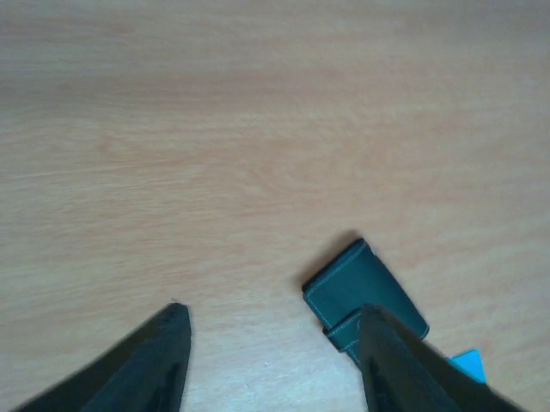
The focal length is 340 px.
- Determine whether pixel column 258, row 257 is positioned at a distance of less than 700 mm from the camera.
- Yes
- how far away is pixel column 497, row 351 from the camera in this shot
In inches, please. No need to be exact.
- 13 in
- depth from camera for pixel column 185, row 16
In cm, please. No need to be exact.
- 29 cm
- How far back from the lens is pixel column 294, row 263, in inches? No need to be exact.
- 12 in
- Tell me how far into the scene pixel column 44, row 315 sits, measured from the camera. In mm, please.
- 257 mm
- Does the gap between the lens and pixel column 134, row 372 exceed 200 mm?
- No
